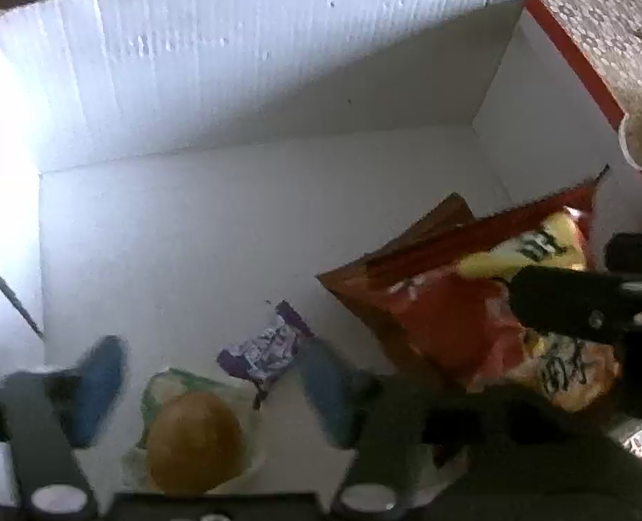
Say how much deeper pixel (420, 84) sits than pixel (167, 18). 8.4 centimetres
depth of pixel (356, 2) 23.2 centimetres
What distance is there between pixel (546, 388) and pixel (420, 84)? 19.7 centimetres
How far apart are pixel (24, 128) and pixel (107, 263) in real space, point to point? 8.2 centimetres
